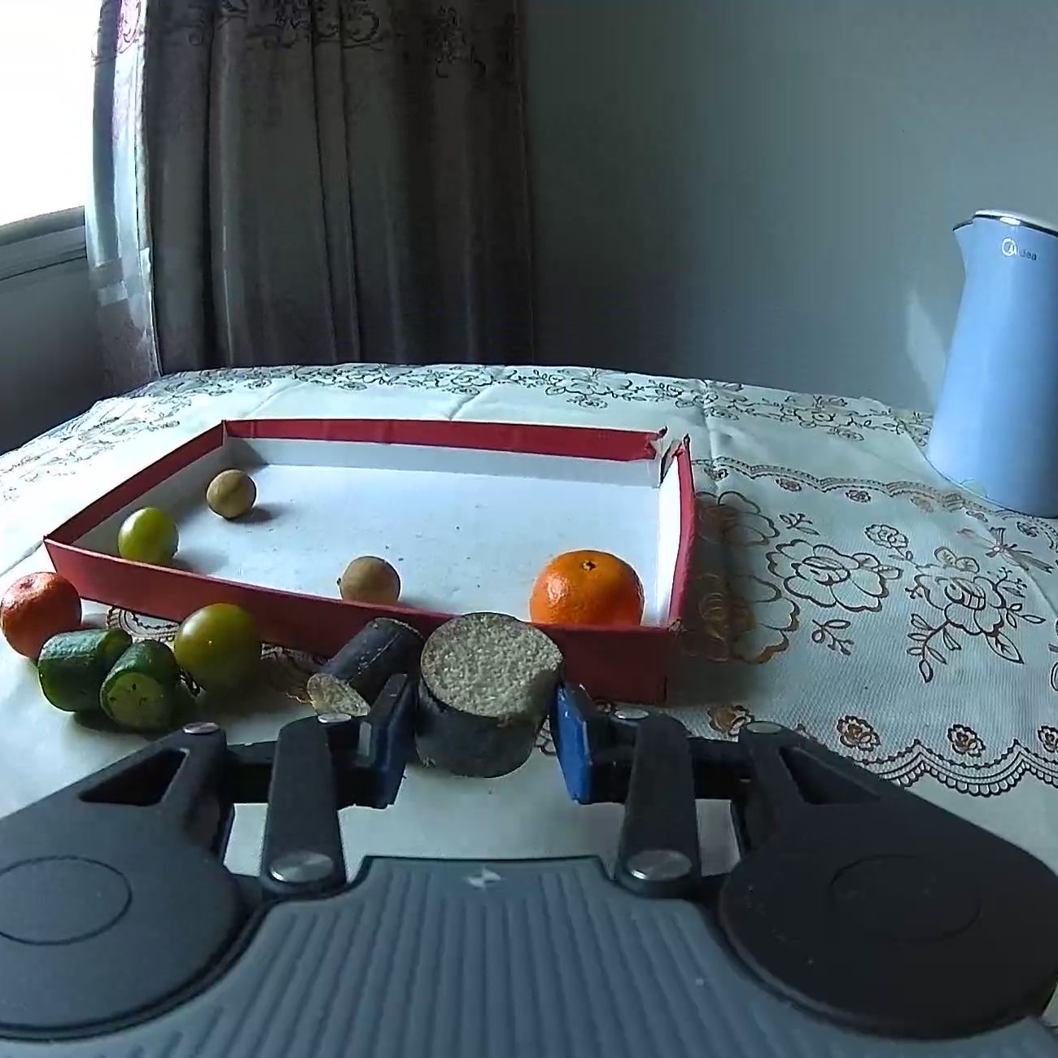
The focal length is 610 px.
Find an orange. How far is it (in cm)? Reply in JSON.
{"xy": [588, 588], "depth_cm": 21.9}
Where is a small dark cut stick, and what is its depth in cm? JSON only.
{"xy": [366, 664], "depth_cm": 19.1}
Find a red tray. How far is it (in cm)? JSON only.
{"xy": [358, 607], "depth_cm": 21.5}
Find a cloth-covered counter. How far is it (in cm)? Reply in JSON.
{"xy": [895, 652], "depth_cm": 22.4}
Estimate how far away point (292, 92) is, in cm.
73.9
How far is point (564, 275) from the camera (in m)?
1.238
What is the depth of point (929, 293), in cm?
73.8
